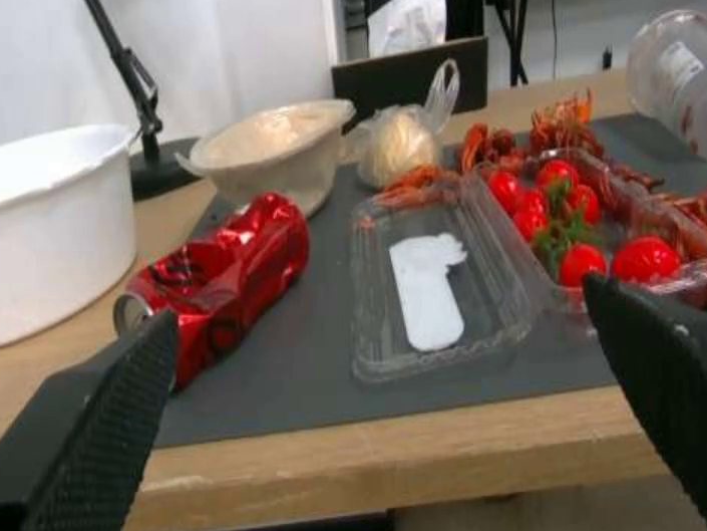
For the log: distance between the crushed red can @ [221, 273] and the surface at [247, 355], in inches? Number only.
1.8
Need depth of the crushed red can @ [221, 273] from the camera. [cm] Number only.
32.4
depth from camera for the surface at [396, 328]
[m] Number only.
0.314
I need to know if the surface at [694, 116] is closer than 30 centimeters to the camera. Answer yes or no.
no
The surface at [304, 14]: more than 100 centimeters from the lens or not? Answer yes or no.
no
